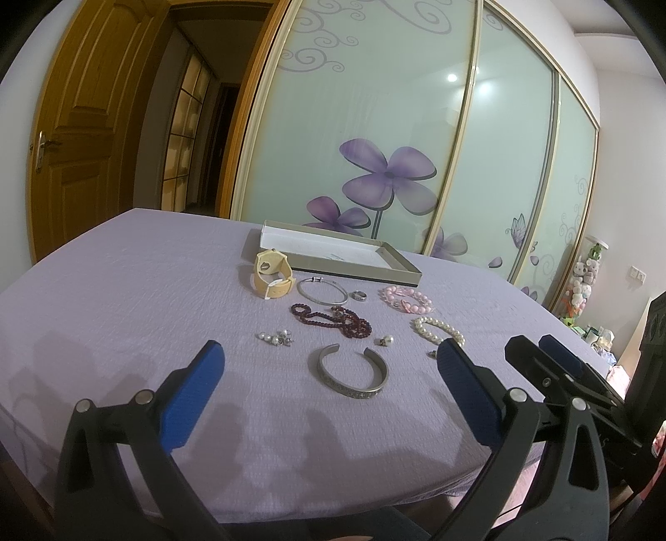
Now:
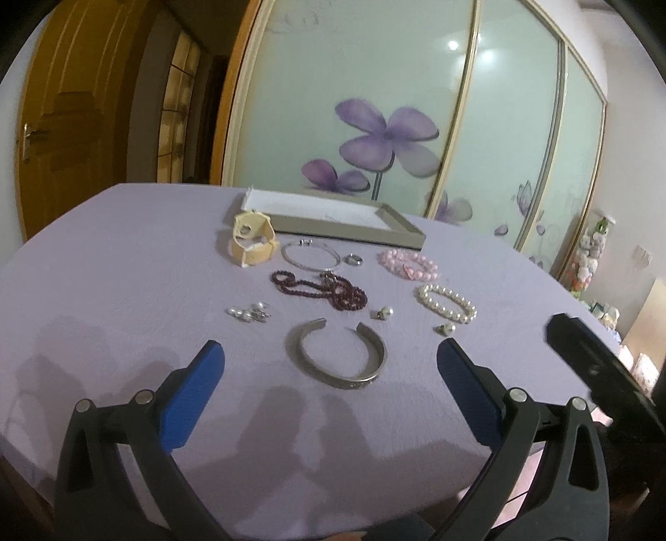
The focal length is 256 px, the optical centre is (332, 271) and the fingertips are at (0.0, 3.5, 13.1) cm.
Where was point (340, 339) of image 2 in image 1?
[350, 360]
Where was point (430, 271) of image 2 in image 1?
[425, 305]
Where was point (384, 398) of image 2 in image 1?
[386, 406]
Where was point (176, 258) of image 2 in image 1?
[204, 288]
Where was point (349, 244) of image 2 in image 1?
[354, 281]
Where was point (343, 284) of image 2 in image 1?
[351, 316]
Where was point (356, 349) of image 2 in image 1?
[363, 369]
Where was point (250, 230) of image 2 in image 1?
[269, 267]
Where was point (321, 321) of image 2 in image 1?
[335, 346]
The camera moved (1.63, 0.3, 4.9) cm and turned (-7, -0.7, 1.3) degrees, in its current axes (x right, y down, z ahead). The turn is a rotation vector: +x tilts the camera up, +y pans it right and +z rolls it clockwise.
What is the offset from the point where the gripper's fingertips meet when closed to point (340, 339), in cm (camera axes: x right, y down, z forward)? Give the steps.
Same point in image 1: (350, 360)
Lens distortion: too large to triangulate
Depth by eye ≈ 20.3 cm
Right of the camera = (x - centre x) · depth / focal length = (340 - 332) · 20.3 / 256 = 0.6 cm
Down from the camera = (y - centre y) · depth / focal length = (339 - 271) · 20.3 / 256 = 5.4 cm
From the fingertips = (right, down, depth) - fingertips = (0.6, 5.4, 20.3) - (0.0, 3.5, 13.1) = (0.6, 1.9, 7.2) cm
Would closing now pinch that exact spot? no
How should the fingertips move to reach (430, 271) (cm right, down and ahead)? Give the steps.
Same point in image 1: (425, 305)
Lens distortion: small
Without the rotation = (425, 305) rotated by (7, 0.7, -1.3) degrees = (428, 271)
Disparity in x = 428 - 430 = -2 px, too small to triangulate
Depth by eye ≈ 33.7 cm
Right of the camera ≈ 13.5 cm
Down from the camera ≈ 0.0 cm
From the fingertips = (right, down, depth) - fingertips = (13.5, 0.0, 33.7) - (0.0, 3.5, 13.1) = (13.5, -3.5, 20.6) cm
Would closing now pinch that exact spot? no
